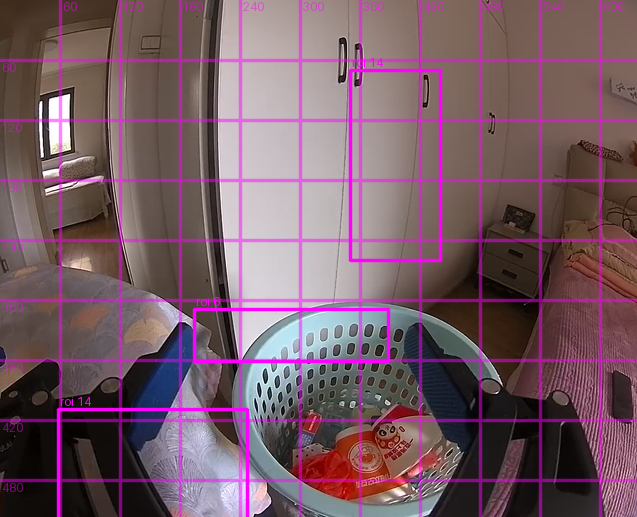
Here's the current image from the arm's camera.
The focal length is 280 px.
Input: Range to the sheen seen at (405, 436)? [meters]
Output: I'd estimate 0.263 m.
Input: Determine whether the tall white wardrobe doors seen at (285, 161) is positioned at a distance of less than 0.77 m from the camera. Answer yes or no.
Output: yes
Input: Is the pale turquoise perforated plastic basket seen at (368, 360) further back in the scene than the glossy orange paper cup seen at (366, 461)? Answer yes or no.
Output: yes
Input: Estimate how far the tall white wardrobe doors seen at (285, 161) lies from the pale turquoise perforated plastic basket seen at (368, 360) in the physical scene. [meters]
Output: My estimate is 0.420 m.
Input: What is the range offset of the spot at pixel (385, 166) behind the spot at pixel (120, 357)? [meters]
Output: It's 0.616 m deeper.
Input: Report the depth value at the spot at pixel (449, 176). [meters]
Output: Depth: 1.143 m.
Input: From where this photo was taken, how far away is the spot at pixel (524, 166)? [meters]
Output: Close to 1.565 m.
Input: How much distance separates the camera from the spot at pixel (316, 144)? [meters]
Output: Somewhere near 0.615 m.
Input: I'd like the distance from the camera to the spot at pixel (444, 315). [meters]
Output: Roughly 1.476 m.
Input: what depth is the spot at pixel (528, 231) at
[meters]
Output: That's 1.613 m.
